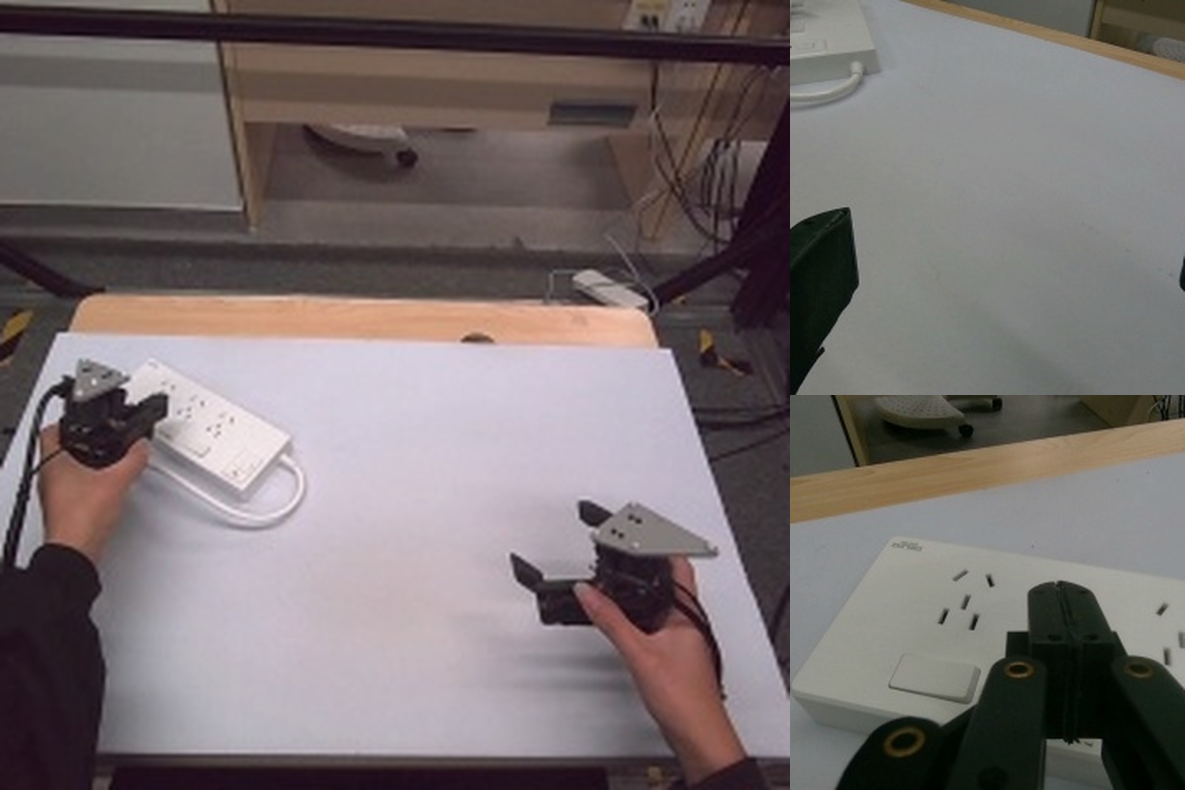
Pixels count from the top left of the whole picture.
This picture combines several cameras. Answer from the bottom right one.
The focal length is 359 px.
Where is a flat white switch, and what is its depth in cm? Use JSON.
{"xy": [934, 675], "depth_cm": 12.5}
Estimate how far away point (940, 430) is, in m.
1.65
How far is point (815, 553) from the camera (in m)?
0.20
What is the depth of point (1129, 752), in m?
0.07
